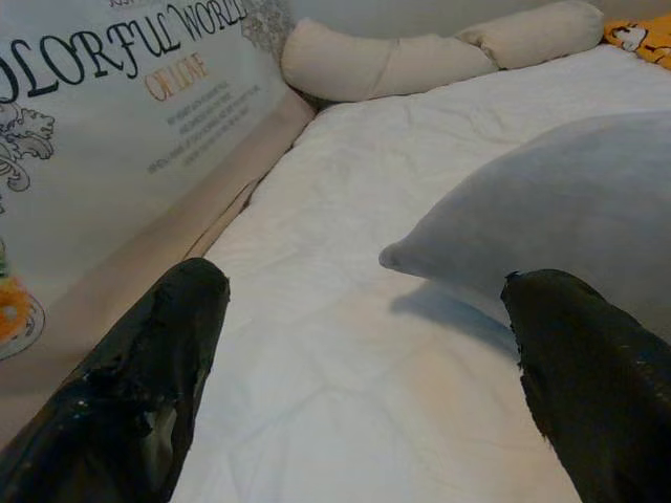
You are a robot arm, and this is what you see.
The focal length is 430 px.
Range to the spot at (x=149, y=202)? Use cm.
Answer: 56.4
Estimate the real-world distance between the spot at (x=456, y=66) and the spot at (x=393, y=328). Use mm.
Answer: 804
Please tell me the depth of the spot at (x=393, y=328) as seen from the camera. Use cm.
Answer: 37.5
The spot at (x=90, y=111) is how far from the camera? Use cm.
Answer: 50.7
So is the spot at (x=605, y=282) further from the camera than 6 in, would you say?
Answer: Yes.
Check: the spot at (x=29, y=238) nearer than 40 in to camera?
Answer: Yes.
